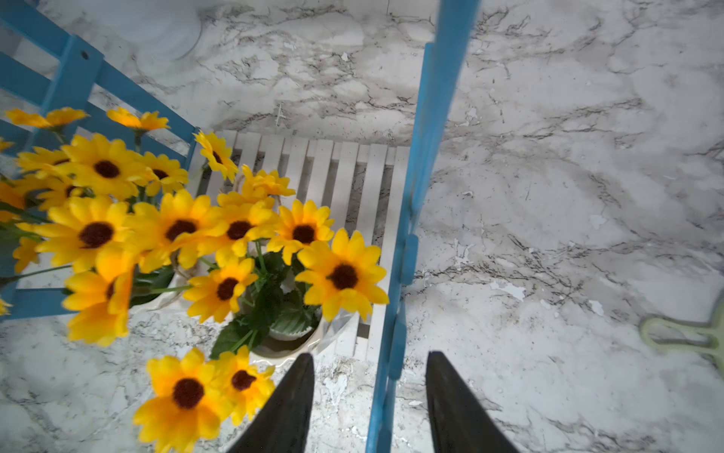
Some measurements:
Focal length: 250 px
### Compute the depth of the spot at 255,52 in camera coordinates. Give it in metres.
around 0.359 metres

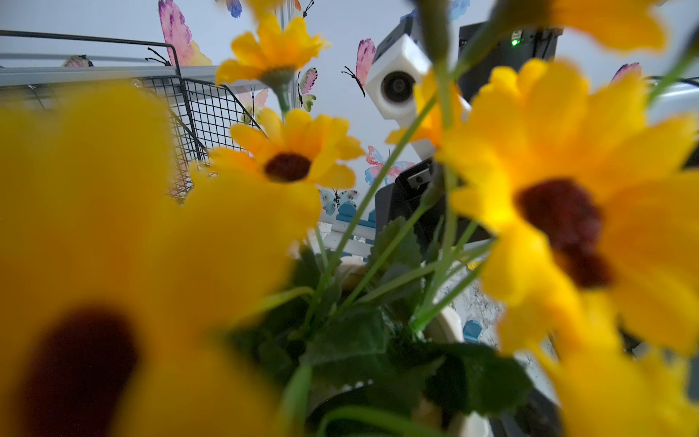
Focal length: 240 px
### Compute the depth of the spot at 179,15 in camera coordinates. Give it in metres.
around 0.374 metres

